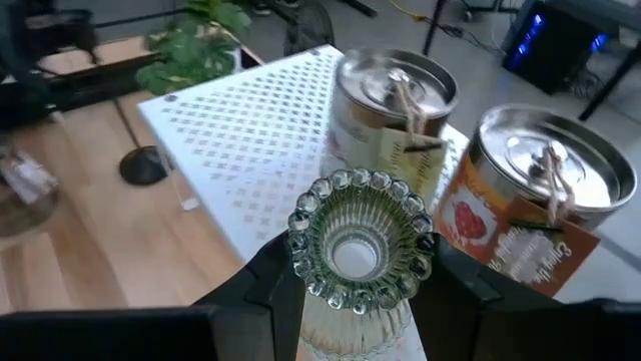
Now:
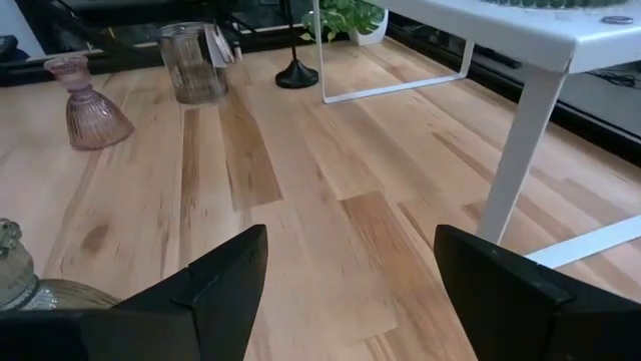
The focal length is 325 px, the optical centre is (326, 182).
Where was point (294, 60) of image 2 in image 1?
[138, 148]
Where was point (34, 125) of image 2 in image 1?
out of view
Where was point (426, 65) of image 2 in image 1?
hidden
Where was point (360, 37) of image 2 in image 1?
hidden
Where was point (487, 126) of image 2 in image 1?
hidden
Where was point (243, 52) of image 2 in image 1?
[65, 111]
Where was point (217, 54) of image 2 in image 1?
[29, 188]
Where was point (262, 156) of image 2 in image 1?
hidden
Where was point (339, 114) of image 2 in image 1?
[203, 229]
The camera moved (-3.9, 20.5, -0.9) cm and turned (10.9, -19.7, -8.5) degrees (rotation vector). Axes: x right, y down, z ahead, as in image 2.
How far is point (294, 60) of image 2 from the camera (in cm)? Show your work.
Same point in image 1: (138, 148)
Lens distortion: small
Without the rotation = (138, 148) rotated by (-10.9, 19.7, 8.5) degrees = (269, 194)
Disparity in y = 194 - 60 = 134 px
Pixels from centre = 194 - 182 = 12 px
Depth = (focal length * move down - pixels from centre * move ahead) / disparity = (325 * 20.5 - 12 * (-0.9)) / 134 = (6662.5 - (-10.8)) / 134 = 6673.3 / 134 = 49.8 cm
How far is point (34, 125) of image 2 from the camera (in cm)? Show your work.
Same point in image 1: out of view, so can't triangulate
Depth by eye ~ 42.7 cm
